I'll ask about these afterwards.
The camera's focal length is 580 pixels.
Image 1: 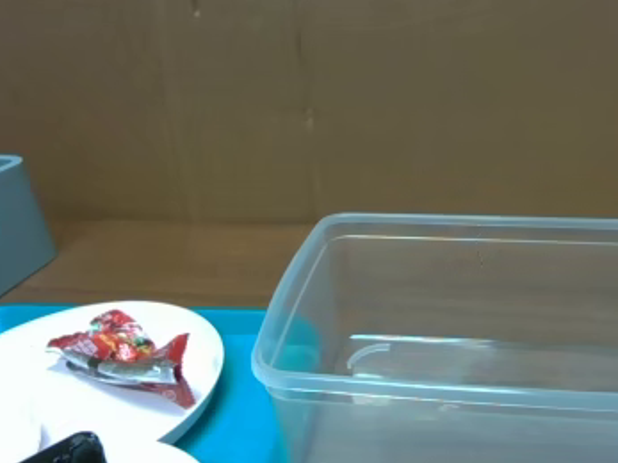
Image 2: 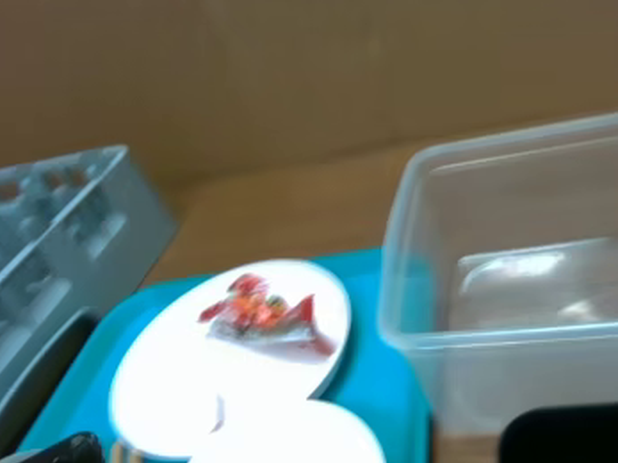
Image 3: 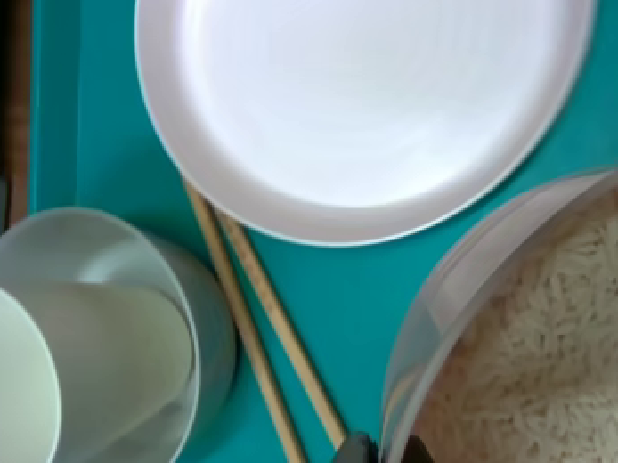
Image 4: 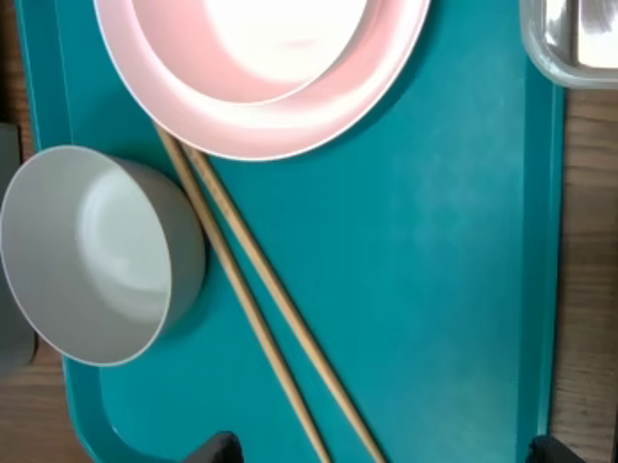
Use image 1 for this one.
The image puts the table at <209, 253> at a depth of 60 cm.
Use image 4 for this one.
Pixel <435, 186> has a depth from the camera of 28 cm.
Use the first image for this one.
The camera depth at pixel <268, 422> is 36 cm.
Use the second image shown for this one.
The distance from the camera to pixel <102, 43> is 66 cm.
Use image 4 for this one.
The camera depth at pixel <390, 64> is 26 cm.
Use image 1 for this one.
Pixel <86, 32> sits 62 cm from the camera.
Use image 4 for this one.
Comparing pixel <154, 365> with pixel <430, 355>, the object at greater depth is pixel <154, 365>.
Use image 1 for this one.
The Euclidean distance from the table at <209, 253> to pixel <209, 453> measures 28 cm.
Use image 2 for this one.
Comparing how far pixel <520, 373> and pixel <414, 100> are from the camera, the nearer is pixel <520, 373>.
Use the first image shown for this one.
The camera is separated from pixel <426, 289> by 41 cm.
